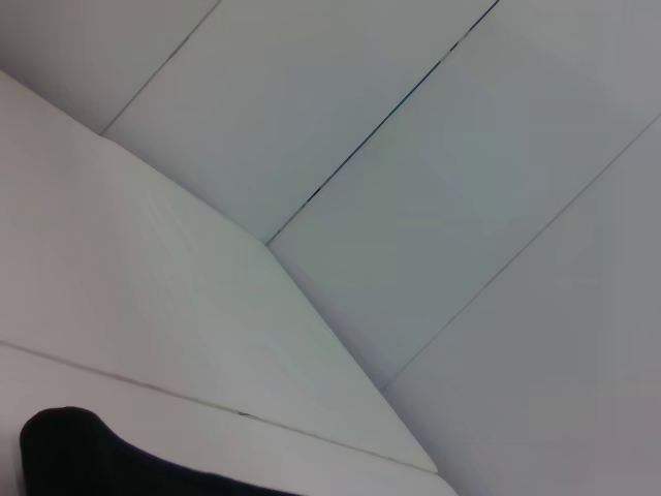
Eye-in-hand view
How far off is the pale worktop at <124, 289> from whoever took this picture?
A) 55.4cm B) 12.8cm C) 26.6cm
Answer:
A) 55.4cm
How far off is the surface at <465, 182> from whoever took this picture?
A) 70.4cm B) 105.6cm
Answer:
B) 105.6cm
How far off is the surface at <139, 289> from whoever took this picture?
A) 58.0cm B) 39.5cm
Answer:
A) 58.0cm
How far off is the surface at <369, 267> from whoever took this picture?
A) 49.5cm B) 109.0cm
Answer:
B) 109.0cm
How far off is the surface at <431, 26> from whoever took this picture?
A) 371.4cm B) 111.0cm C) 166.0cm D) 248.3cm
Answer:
B) 111.0cm
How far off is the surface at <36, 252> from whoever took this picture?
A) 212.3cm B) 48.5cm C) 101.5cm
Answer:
B) 48.5cm
